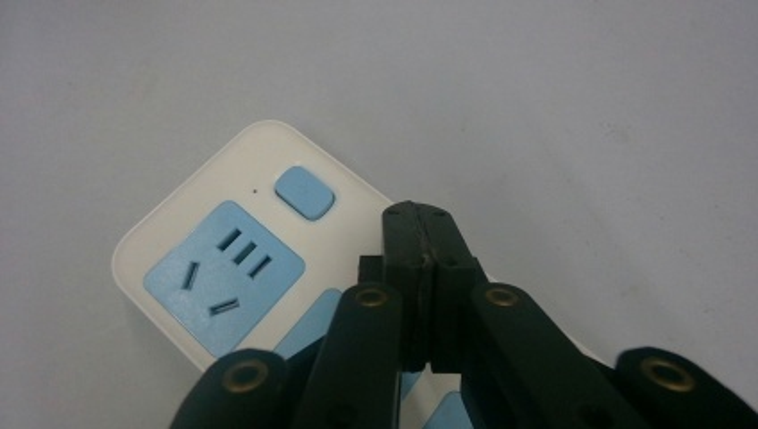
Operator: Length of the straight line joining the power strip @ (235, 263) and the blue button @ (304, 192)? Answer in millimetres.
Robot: 29 millimetres
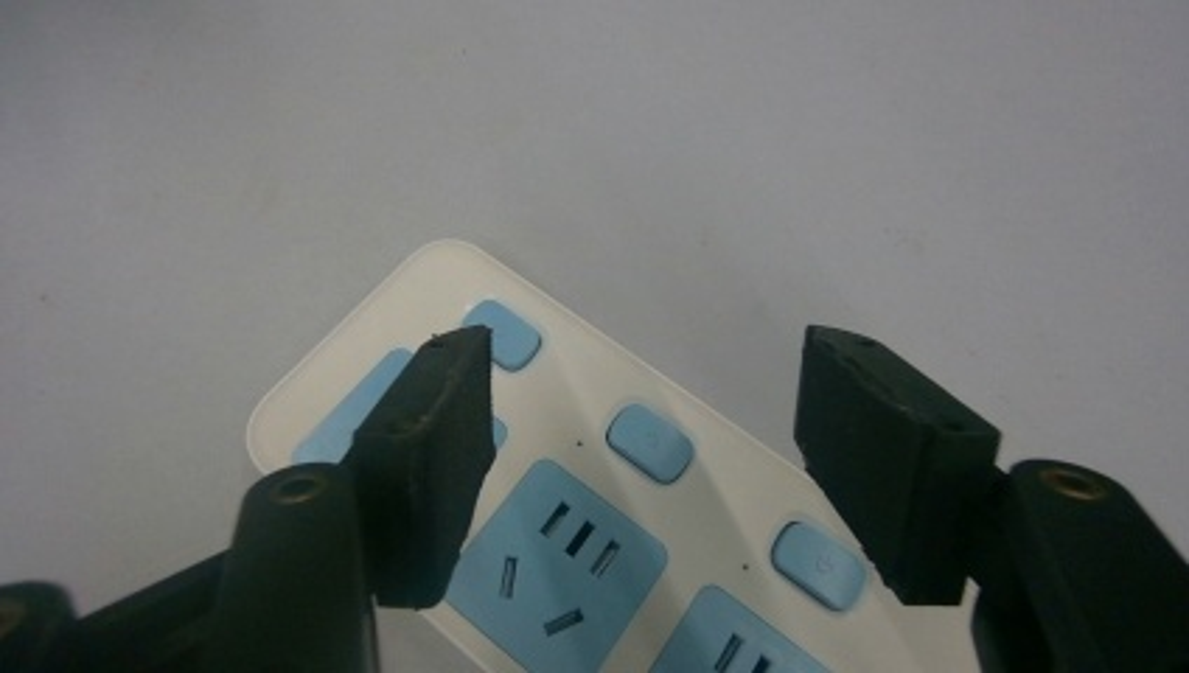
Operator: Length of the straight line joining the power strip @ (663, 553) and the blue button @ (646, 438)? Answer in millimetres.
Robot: 23 millimetres
